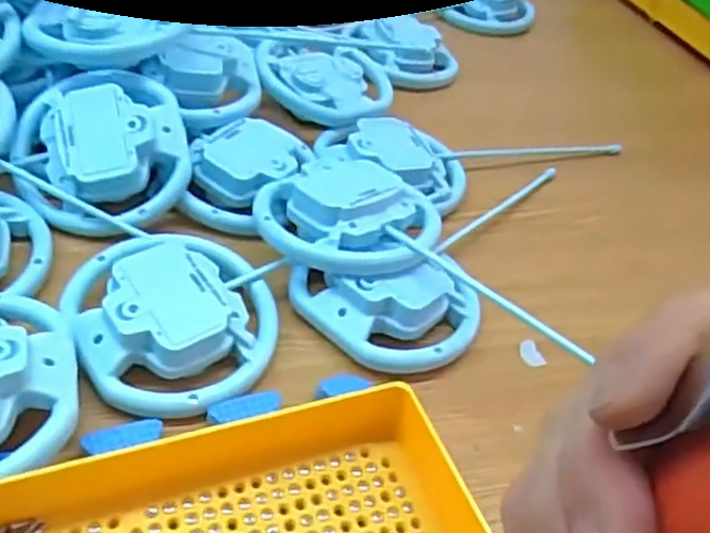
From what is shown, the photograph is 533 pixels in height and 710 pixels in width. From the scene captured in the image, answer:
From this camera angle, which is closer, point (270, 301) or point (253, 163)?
point (270, 301)

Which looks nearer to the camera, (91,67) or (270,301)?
(270,301)

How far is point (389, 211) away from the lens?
389 mm

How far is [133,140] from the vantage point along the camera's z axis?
1.279ft

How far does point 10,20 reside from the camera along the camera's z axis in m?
0.428

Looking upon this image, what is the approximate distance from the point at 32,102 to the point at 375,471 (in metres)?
0.300

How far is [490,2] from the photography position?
728 mm

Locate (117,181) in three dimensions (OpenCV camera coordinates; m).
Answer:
(-0.136, -0.049, 0.394)

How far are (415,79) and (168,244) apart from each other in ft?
1.028

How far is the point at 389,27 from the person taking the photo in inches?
24.44

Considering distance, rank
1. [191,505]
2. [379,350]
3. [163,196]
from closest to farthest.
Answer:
[191,505] < [379,350] < [163,196]

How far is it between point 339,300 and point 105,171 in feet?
0.493

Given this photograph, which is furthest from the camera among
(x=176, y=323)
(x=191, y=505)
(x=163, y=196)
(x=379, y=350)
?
(x=163, y=196)

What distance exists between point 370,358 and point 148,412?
0.113m

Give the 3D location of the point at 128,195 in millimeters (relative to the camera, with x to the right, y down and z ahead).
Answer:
(-132, -41, 398)

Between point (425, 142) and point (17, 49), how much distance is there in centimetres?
27.0

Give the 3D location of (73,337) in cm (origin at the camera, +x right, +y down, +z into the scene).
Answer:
(-12.9, 3.2, 31.3)

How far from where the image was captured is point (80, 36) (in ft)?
1.399

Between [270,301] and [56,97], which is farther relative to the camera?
[56,97]

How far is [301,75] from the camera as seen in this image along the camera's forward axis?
1.702ft

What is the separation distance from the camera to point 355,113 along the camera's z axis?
1.678 feet

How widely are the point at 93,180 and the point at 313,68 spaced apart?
0.213 m

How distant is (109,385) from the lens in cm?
30.9
